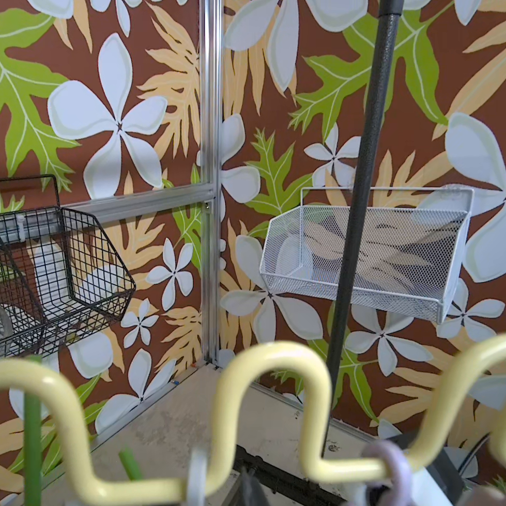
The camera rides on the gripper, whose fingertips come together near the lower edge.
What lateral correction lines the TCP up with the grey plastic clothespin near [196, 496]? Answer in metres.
left by 0.004 m
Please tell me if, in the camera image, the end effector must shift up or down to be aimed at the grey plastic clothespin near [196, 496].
up
